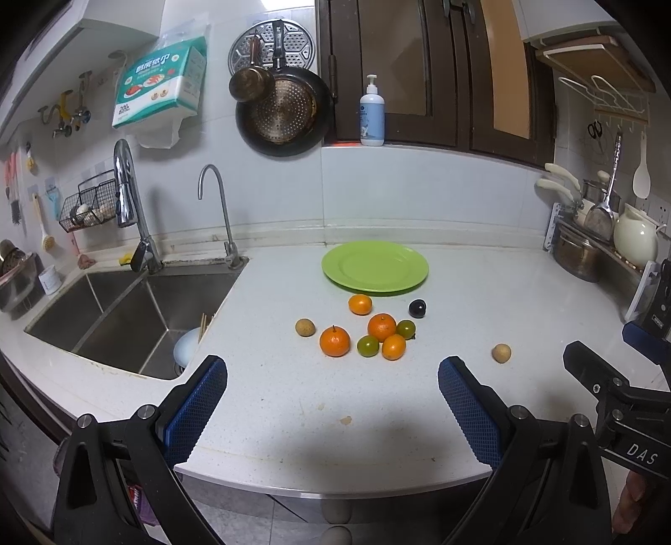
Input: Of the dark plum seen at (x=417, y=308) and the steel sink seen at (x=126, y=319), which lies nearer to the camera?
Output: The dark plum.
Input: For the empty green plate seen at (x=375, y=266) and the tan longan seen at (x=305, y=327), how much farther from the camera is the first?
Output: 6.8 inches.
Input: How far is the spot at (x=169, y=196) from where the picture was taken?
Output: 23.5 inches.
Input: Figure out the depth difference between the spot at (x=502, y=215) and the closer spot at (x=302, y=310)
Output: 7.1 inches.
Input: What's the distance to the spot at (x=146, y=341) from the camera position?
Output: 22.8 inches.
